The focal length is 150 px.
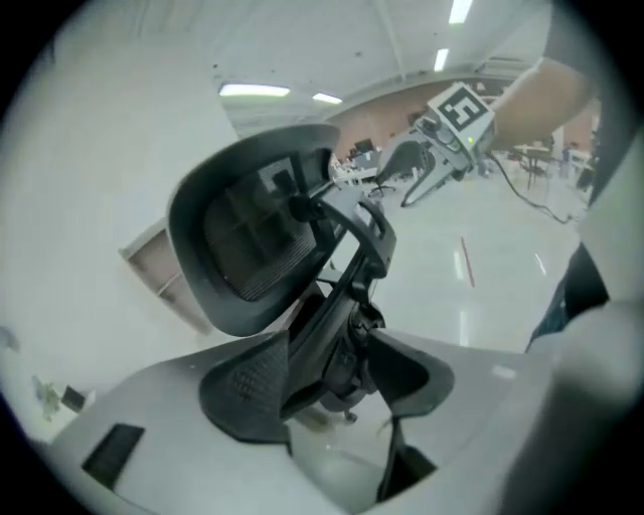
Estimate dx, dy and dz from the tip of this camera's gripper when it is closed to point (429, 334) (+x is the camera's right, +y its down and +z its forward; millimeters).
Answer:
(788, 525, 825)

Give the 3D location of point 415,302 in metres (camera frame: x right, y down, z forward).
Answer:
(0.809, 0.394, 1.192)

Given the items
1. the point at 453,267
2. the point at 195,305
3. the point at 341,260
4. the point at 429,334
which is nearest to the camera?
the point at 195,305

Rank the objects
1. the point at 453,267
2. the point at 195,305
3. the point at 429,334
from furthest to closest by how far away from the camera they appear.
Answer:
the point at 453,267, the point at 429,334, the point at 195,305

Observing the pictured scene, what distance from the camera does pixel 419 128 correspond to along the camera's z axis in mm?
173

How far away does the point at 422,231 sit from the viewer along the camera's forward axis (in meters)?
1.845

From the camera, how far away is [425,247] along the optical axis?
161.1 centimetres

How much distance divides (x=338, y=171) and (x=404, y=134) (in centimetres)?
304.1

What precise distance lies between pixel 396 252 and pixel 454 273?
2.230ft

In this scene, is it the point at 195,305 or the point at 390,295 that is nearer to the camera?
the point at 195,305

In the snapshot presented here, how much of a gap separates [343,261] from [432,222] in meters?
1.427

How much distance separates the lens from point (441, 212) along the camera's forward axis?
2.005m

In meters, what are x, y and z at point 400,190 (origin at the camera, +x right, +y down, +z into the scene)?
(1.814, -1.566, 3.151)

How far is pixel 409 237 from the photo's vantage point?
1859 millimetres

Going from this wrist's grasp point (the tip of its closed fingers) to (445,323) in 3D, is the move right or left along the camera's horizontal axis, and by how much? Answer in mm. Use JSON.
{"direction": "right", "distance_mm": 936}

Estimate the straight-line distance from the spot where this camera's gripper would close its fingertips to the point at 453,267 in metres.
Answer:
1.754

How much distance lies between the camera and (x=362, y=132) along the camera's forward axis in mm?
3955

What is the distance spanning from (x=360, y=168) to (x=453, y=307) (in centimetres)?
254.9

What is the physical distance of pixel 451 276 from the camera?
121.2 centimetres

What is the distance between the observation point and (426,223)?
6.368 ft

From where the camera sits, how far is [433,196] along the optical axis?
8.083 feet

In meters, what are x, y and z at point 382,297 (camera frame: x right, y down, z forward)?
(0.567, 0.377, 1.363)

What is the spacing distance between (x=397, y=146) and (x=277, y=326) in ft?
4.054

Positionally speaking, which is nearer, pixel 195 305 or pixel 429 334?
pixel 195 305

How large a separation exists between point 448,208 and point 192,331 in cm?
337.5
